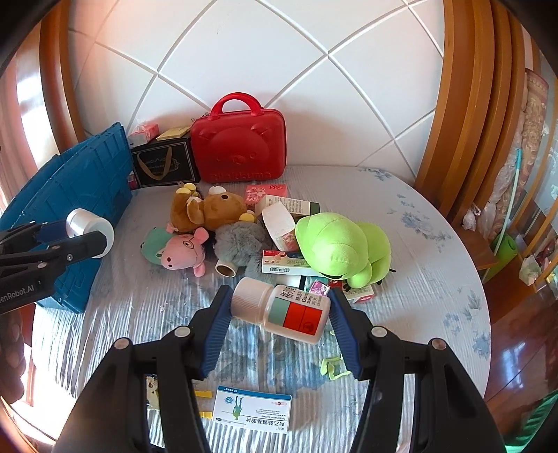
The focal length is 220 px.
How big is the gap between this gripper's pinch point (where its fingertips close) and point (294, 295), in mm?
26

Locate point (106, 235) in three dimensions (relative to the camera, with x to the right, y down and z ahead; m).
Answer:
(-0.139, 0.000, 0.132)

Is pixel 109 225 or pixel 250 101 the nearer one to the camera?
pixel 109 225

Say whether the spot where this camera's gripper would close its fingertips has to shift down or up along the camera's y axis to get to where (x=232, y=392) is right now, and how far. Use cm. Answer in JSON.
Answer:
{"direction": "down", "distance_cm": 21.7}

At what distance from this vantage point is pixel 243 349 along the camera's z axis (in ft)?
1.128

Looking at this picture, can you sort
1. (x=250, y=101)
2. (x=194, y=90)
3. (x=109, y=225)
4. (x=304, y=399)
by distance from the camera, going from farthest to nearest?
(x=194, y=90) → (x=250, y=101) → (x=304, y=399) → (x=109, y=225)

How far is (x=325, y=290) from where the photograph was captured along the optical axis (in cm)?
35.3

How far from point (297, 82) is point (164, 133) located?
508 millimetres

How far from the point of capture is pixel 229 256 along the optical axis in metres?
0.414

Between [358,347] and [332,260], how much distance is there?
237mm

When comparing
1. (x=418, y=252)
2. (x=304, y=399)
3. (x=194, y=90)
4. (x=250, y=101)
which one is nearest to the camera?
(x=304, y=399)

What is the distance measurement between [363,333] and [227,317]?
2.61 inches

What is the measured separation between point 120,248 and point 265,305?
2.026ft

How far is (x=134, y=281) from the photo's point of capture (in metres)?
0.437

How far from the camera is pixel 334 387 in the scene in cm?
28.8

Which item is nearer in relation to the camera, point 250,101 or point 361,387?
point 361,387

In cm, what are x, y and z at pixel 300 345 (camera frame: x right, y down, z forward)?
(3.9, 19.8, 34.9)

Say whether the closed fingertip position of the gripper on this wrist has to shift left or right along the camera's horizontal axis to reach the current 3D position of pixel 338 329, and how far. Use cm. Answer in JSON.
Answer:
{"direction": "right", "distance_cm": 2.8}

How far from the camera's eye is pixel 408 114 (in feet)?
2.052

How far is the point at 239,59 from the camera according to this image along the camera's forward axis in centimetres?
51.8

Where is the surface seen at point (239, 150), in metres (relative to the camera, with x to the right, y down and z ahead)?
(-0.118, -0.255, 0.596)

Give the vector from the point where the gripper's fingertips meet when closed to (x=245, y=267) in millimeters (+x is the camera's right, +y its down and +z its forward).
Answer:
(-76, 35, 343)

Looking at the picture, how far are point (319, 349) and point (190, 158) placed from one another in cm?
68.2

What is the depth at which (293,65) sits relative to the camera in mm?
539

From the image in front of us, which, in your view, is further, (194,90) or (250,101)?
(194,90)

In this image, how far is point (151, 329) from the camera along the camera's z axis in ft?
1.175

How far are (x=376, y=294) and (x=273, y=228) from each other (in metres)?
0.261
